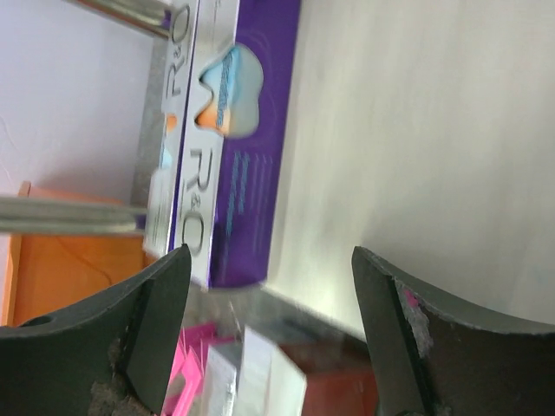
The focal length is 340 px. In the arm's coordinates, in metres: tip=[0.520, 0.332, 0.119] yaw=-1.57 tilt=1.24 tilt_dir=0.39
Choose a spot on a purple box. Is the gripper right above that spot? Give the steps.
Purple box: pixel (251, 131)
Going straight down, the gripper lands at: (325, 258)
Error right in the picture ≈ -0.028 m
Error up in the picture ≈ 0.071 m
Picture right, in the arm's axes = (cos(yaw), sin(yaw)) = (cos(-1.57), sin(-1.57)) = (0.001, -1.000)
Picture up, in the arm's axes = (-sin(yaw), cos(yaw)) = (1.000, 0.001)
Move = error right × picture right + error up × picture up = -0.028 × (0.001, -1.000) + 0.071 × (1.000, 0.001) = (0.071, 0.028) m
New position = tip + move = (0.520, 0.332) + (0.071, 0.028) = (0.591, 0.360) m
Distance to move = √(0.071² + 0.028²) = 0.076 m
Lined up (within 0.02 m)? 0.076 ≥ 0.02, so no
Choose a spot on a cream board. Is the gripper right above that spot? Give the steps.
Cream board: pixel (417, 131)
Going straight down, the gripper lands at: (325, 258)
Error right in the picture ≈ 0.055 m
Error up in the picture ≈ 0.050 m
Picture right, in the arm's axes = (cos(yaw), sin(yaw)) = (cos(-1.57), sin(-1.57)) = (0.001, -1.000)
Picture up, in the arm's axes = (-sin(yaw), cos(yaw)) = (1.000, 0.001)
Move = error right × picture right + error up × picture up = 0.055 × (0.001, -1.000) + 0.050 × (1.000, 0.001) = (0.050, -0.055) m
New position = tip + move = (0.520, 0.332) + (0.050, -0.055) = (0.570, 0.277) m
Distance to move = √(0.050² + (-0.055)²) = 0.074 m
Lined up (within 0.02 m)? 0.074 ≥ 0.02, so no
